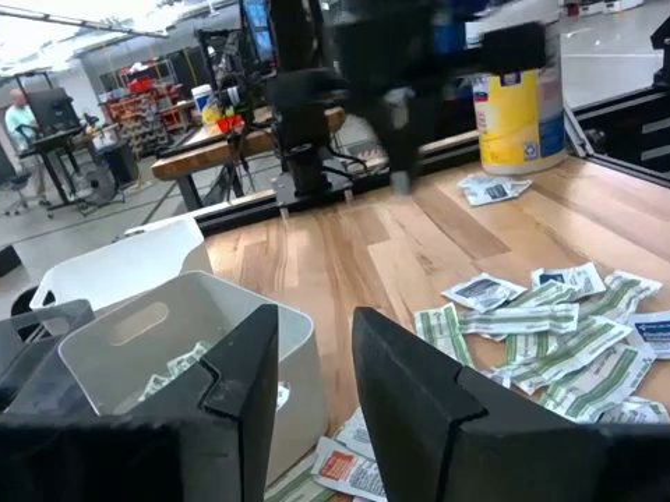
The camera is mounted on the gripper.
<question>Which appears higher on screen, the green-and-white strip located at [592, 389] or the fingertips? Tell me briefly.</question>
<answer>In the image, the fingertips appear higher than the green-and-white strip located at [592, 389].</answer>
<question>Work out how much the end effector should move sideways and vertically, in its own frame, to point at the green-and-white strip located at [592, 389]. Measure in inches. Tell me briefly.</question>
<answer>It's 6.8 in to the right and 4.2 in down.</answer>
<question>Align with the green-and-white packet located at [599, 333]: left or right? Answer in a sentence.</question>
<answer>In the photo, the green-and-white packet located at [599, 333] is found to the right of the gripper.</answer>
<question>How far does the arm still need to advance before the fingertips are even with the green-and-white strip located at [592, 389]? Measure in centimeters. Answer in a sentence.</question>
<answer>Ignoring sideways offset, the green-and-white strip located at [592, 389] is ahead of the fingertips along the tool axis by 12.4 cm.</answer>
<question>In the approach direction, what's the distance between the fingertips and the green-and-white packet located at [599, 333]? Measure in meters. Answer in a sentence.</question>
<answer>Looking down the gripper's axis, the fingertips are behind the green-and-white packet located at [599, 333] by 0.167 m.</answer>
